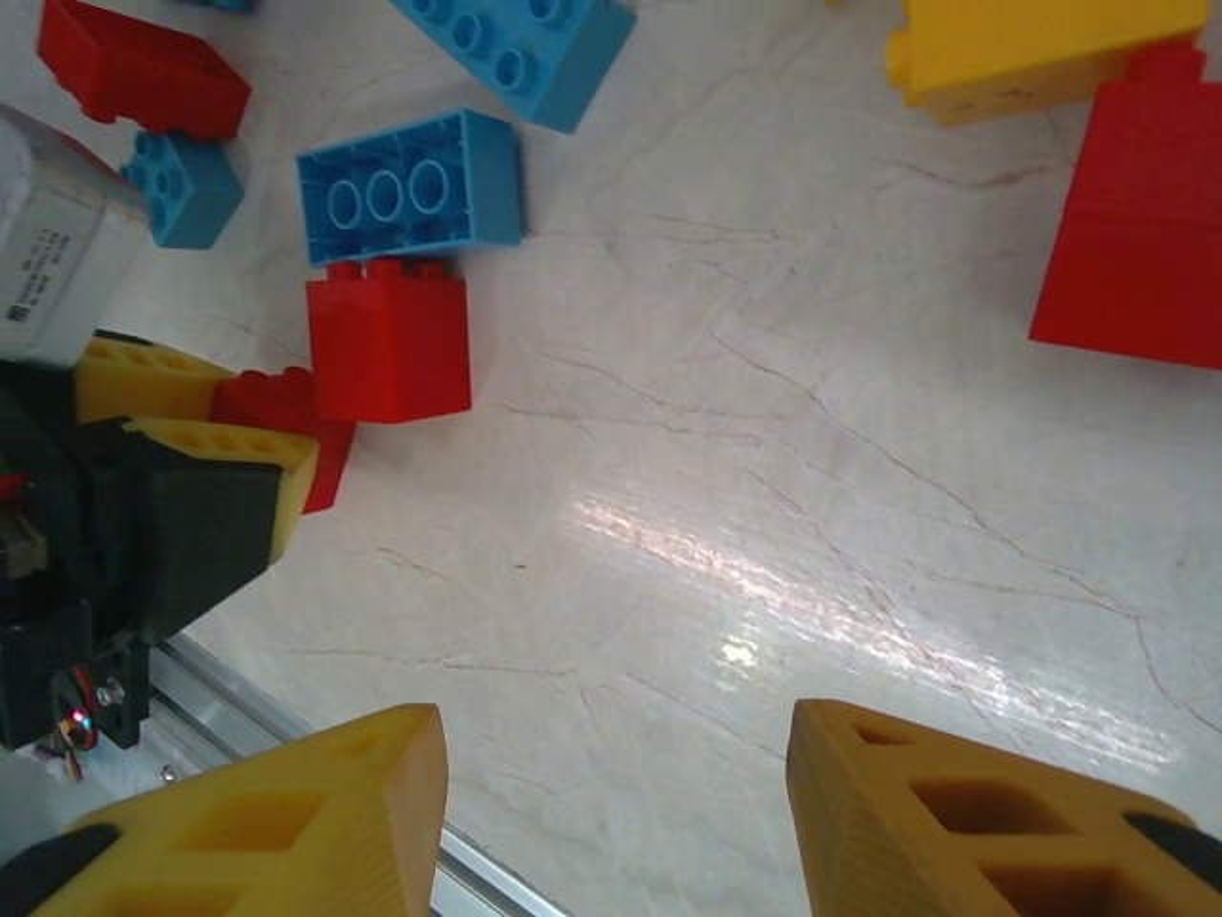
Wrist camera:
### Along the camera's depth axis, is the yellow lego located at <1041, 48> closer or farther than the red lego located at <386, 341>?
closer

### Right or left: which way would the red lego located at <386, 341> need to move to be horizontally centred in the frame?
right

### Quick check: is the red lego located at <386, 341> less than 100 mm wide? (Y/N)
Y.

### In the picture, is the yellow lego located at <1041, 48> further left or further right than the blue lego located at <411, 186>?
right

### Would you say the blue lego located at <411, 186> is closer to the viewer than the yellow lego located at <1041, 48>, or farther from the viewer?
farther

